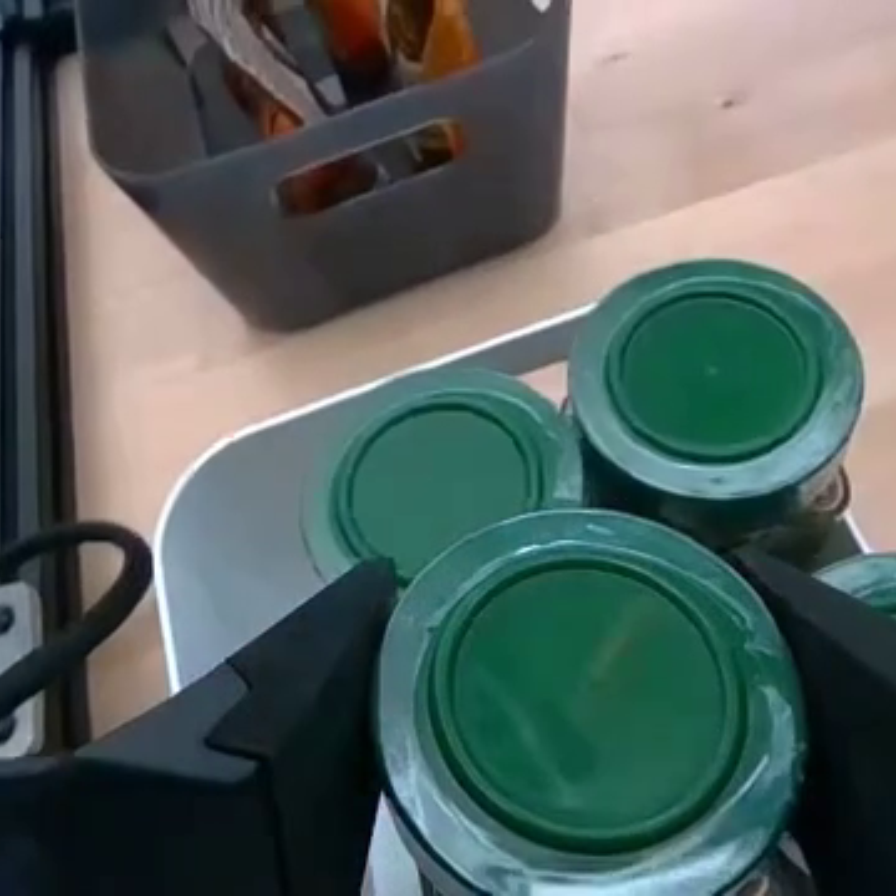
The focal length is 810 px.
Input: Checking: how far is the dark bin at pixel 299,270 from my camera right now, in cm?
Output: Looks like 25.3 cm.
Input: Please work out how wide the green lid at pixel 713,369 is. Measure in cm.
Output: It's about 4.2 cm across.
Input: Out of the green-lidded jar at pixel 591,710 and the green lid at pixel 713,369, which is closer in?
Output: I'd say the green-lidded jar.
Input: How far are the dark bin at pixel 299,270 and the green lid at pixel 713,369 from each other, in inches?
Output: 6.6 in or so.
